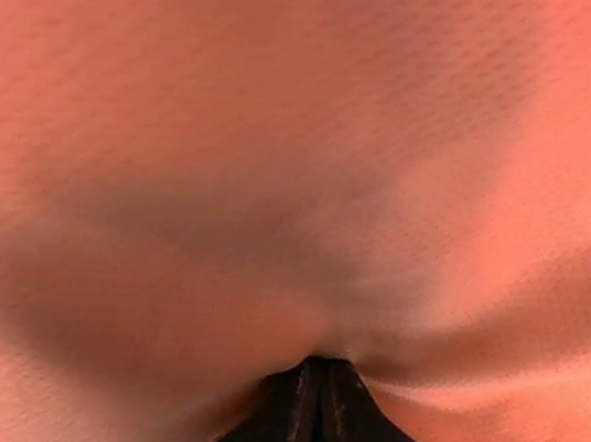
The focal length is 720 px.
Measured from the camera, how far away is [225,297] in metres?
0.11

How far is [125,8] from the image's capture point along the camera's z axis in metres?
0.08

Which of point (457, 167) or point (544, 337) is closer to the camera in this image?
point (457, 167)

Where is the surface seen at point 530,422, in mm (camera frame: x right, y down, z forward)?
(46, 40, 136)

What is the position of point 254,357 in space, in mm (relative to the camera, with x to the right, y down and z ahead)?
(-7, 23, 119)

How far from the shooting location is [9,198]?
0.09m

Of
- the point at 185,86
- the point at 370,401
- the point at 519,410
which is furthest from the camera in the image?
the point at 519,410

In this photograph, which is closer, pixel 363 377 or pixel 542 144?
pixel 542 144

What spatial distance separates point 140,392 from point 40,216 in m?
0.04

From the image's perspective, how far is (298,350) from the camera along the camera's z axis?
121mm

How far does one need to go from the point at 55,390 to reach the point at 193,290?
0.03 meters

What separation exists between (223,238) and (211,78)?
0.03m

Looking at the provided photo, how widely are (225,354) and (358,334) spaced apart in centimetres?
2.2

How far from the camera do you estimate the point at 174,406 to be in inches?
4.67

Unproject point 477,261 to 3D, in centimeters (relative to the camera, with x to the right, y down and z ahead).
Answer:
(2.8, 0.6, 10.8)

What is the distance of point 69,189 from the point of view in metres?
0.09

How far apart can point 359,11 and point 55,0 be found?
0.04 m

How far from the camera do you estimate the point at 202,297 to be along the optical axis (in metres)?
0.11

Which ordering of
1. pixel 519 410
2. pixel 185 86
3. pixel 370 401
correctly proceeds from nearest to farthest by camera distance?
1. pixel 185 86
2. pixel 370 401
3. pixel 519 410

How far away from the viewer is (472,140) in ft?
0.31

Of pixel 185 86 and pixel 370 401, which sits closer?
pixel 185 86

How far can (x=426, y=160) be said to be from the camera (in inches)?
3.77

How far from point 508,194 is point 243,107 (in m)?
0.04
